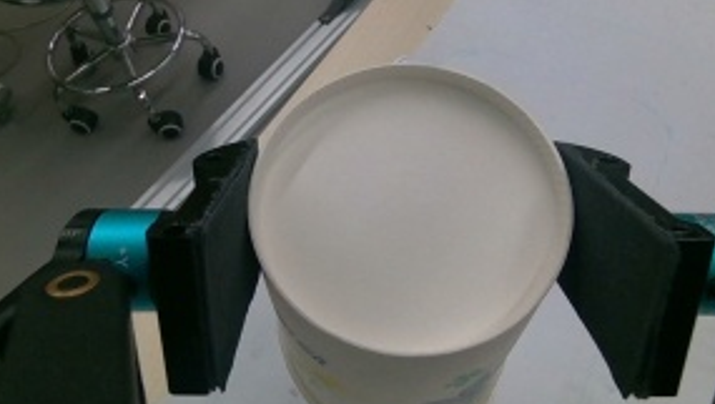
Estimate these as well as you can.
When the point at (565, 362) and the top paper cup at pixel (405, 252) are compared by distance to the camera, the closer is the top paper cup at pixel (405, 252).
The estimated depth of the point at (307, 234) from the camera is 8 cm.
The z-distance from the camera to the point at (337, 126) is 9 cm.
